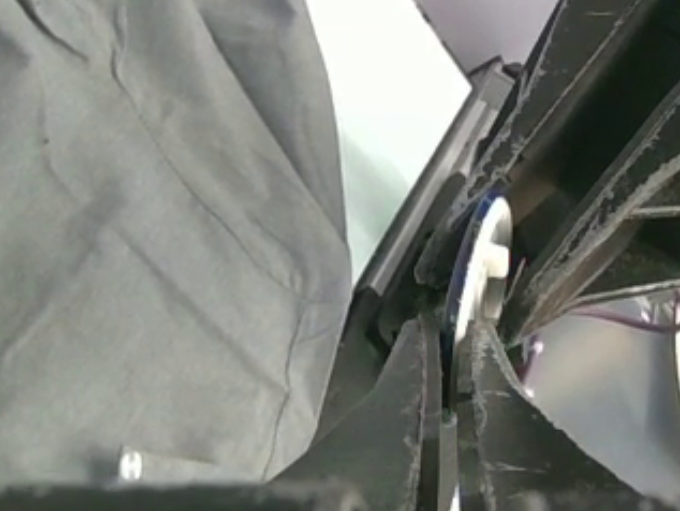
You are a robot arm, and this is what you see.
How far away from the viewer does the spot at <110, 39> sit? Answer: 44.4 cm
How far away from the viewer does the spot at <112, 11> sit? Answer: 45.2 cm
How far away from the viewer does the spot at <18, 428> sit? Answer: 33.9 cm
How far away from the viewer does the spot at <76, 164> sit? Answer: 40.0 cm
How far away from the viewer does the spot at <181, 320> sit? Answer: 41.3 cm
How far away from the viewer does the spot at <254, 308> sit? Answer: 45.0 cm
